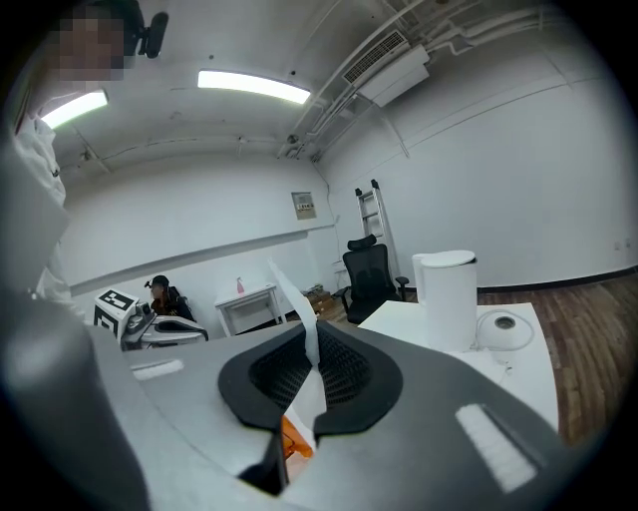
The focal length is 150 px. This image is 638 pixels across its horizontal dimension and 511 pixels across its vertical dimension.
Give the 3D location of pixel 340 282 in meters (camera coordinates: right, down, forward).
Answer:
(0.417, 0.678, 2.953)

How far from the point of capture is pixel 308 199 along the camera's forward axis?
2.743m

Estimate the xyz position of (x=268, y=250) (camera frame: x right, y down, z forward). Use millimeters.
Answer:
(-815, 15, 2341)

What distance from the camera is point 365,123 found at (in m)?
1.896

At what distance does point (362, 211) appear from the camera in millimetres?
2340

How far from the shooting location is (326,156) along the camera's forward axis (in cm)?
272.5

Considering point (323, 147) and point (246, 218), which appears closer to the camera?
point (246, 218)

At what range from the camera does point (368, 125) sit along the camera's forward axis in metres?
1.879

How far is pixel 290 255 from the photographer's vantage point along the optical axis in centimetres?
252.6

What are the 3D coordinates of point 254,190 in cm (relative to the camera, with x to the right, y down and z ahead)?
(-103.7, -94.2, 221.4)

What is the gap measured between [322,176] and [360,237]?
4.942 feet

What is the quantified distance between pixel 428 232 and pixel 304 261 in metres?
1.970

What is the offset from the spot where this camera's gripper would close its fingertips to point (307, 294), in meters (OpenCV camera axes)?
(-0.192, 0.704, 2.312)

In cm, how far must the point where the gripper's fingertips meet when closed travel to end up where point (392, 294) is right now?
149.5

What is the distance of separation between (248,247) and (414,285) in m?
2.561

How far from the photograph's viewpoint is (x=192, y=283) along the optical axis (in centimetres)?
169.3

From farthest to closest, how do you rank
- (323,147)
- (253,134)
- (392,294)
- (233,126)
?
(323,147), (253,134), (233,126), (392,294)

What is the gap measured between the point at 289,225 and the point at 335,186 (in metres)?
1.181

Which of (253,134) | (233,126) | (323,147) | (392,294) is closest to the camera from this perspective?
(392,294)

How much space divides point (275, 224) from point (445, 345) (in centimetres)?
241.9

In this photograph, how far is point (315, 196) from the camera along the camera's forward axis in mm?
2829

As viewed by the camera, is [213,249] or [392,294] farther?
[213,249]

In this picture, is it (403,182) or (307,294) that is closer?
(403,182)

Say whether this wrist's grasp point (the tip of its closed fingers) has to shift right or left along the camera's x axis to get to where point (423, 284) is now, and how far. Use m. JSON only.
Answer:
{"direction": "right", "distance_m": 0.317}

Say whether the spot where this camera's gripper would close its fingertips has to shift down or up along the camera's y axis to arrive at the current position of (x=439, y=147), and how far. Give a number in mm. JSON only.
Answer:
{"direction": "up", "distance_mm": 1249}

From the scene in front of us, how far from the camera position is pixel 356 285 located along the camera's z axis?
1.547 metres

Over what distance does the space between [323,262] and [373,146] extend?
2.146 metres
